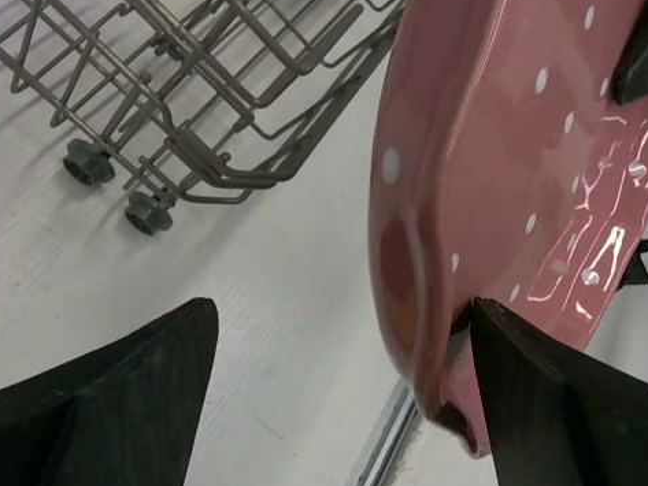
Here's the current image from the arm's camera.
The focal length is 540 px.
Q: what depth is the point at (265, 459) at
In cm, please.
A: ~41.7 centimetres.
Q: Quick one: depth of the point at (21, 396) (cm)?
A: ~8.3 centimetres.
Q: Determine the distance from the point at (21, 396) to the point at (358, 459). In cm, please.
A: ~42.1 centimetres.
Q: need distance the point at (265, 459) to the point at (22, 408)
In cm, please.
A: ~37.2 centimetres.
